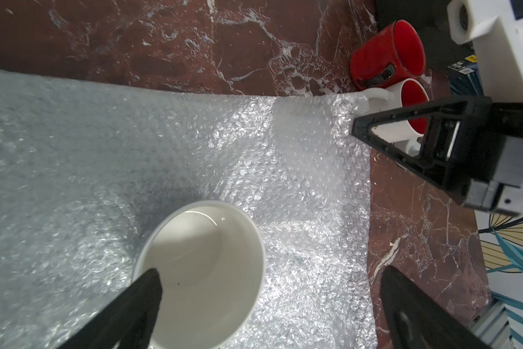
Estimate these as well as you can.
how do i move the hand so it points straight at the red mug at column 388, row 60, left/right and up/down
Report lengths in inches. Just the number. Use signs: + is right and down.
=> [+6.9, -2.0]
remaining TCP advance to the red mug at column 388, row 60, in inches? Just the number.
=> 11.3
How far forward until the jaws are level with the white mug at column 203, row 249, in inches? Just the number.
=> 3.7
I need to center on the white mug at column 203, row 249. Shift left or right?
=> left
